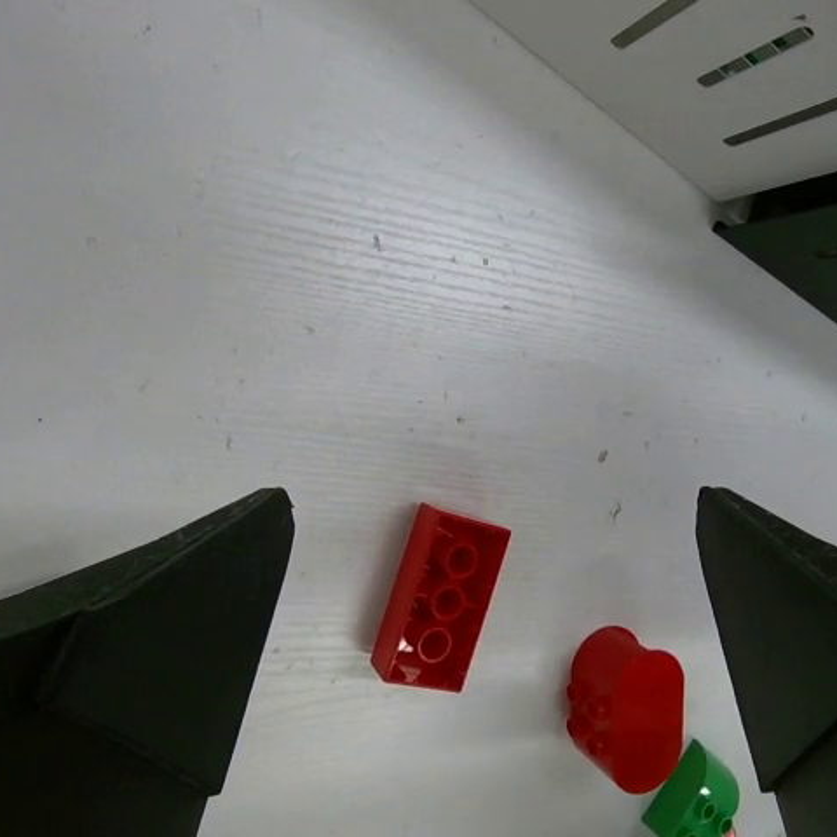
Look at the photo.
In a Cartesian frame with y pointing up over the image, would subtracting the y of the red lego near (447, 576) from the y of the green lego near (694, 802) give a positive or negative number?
negative
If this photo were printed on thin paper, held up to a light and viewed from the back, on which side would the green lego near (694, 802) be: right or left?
left
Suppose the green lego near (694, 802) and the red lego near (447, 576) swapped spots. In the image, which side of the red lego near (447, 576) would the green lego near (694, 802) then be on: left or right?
left
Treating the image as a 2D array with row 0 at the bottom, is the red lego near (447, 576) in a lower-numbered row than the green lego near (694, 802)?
no
